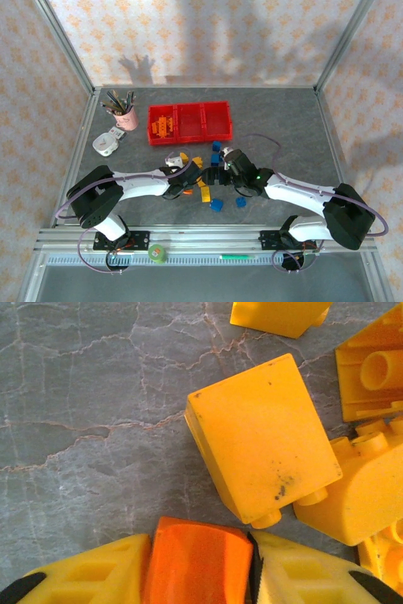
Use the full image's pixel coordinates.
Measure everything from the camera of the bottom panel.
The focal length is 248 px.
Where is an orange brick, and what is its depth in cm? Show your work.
Position in the image: (199, 548)
Opposite edges: (151, 559), (247, 575)
Size in the image = √((247 − 151)² + (575 − 559)²) = 97 px
Actual size ≈ 3.1 cm
Depth = focal length × actual size ÷ size in the image = 248 × 3.1 ÷ 97 = 7.9 cm
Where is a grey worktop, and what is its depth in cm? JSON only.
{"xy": [95, 396], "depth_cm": 9.4}
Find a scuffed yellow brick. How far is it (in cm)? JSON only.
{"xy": [261, 437], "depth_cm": 6.7}
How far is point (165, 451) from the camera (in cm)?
9.6
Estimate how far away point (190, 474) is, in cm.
9.7
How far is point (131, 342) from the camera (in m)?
0.10
